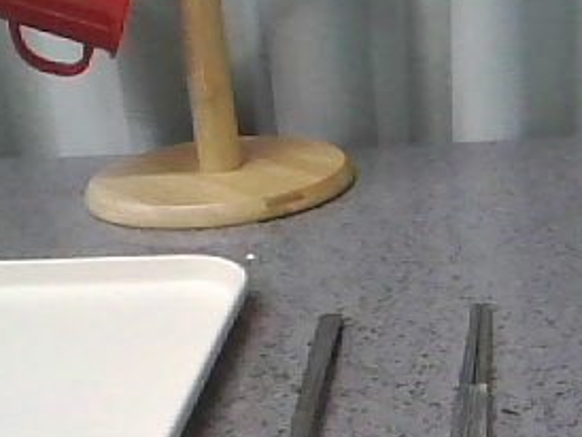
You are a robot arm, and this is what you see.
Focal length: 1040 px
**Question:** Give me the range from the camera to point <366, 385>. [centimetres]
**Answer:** 36.4 centimetres.

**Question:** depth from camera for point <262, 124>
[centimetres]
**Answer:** 69.5 centimetres.

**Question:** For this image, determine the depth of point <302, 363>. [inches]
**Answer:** 15.2 inches.

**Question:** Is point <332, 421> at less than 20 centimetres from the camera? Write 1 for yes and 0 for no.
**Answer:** 0

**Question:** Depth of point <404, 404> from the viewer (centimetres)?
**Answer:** 34.8 centimetres.

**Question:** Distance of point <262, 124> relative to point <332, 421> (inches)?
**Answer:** 14.8 inches.

